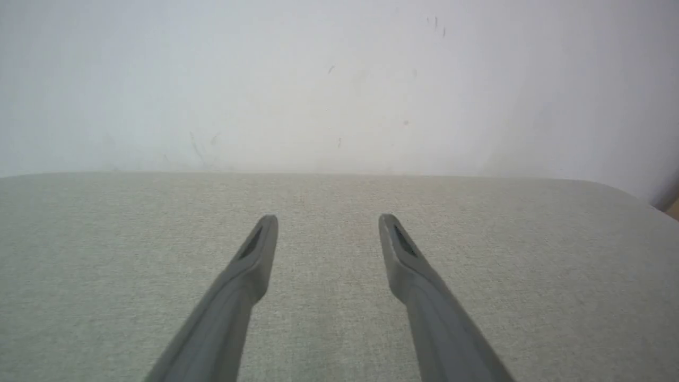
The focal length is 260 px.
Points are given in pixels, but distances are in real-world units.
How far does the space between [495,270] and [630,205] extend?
336 millimetres

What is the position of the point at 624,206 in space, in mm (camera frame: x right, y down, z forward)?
(426, 32, 368)

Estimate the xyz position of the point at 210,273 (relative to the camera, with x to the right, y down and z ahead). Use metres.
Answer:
(-0.102, 0.071, 0.209)

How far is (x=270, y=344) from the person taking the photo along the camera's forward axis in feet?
0.547

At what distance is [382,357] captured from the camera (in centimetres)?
16.6

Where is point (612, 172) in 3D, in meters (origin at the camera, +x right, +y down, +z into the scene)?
(0.741, -0.034, 0.673)

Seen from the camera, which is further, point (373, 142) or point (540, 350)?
point (373, 142)

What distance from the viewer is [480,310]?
0.653ft

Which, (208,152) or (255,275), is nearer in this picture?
(255,275)

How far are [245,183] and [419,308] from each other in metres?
0.315

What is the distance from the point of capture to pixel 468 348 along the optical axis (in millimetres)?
55

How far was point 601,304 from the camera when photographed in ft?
0.688

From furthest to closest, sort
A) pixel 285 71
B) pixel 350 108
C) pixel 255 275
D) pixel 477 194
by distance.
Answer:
pixel 350 108 > pixel 285 71 > pixel 477 194 > pixel 255 275

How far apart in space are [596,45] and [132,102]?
85.8 cm

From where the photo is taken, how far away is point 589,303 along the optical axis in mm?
210

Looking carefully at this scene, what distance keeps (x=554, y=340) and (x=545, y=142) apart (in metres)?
0.556

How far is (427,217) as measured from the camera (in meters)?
0.300

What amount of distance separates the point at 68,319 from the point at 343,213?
236 mm

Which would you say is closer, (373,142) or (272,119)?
(272,119)

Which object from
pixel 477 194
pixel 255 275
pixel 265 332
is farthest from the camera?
pixel 477 194

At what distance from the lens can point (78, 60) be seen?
385 mm

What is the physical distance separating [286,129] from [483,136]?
413mm

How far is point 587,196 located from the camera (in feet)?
1.260
